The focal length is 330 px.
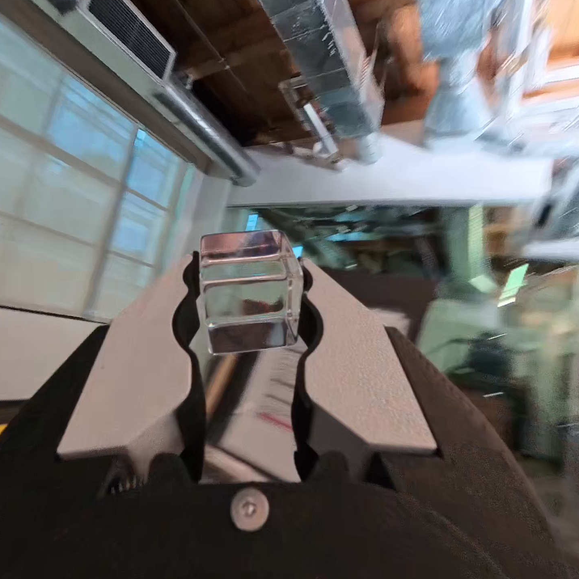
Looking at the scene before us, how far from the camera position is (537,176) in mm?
2501

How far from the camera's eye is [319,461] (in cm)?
6.2

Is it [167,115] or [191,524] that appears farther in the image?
[167,115]

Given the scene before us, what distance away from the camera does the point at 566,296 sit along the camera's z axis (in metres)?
4.393

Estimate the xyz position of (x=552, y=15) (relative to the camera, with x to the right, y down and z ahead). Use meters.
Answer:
(1.664, -1.771, 2.266)

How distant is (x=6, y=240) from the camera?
90.19 inches

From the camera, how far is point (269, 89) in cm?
328.5

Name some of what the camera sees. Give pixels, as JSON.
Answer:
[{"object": "clear acrylic cube", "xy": [250, 293]}]

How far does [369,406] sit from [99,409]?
0.058m

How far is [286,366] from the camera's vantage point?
1.795 ft

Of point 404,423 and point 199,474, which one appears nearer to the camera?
point 404,423

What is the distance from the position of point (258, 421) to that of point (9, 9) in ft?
11.038

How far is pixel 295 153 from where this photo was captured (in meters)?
3.516

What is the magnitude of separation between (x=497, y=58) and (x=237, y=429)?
3226 mm

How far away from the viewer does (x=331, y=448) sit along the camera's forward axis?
7.2 cm

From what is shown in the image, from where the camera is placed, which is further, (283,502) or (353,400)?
(353,400)

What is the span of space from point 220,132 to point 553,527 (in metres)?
4.520

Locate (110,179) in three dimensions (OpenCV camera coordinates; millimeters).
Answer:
(-1756, -1072, 2964)
